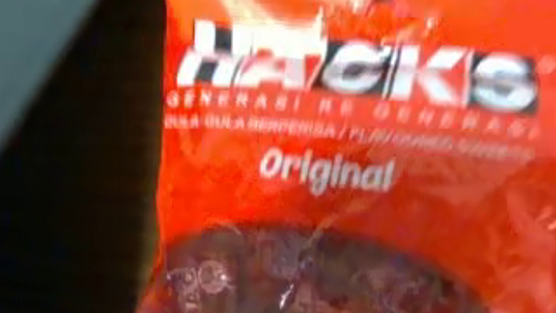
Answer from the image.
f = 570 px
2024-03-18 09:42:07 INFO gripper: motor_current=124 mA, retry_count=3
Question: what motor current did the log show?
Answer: 124 mA

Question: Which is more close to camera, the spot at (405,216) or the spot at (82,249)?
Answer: spot at (405,216)

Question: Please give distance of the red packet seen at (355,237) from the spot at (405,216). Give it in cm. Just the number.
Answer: 1.1

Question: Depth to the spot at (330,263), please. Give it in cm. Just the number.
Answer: 11.7

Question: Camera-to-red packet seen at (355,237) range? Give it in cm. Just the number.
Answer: 11.8

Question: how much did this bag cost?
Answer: can't tell from the photo

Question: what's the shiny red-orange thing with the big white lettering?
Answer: it's a plastic bag of hacks original sweets.

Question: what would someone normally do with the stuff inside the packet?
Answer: they'd normally suck on them as a sweet treat.

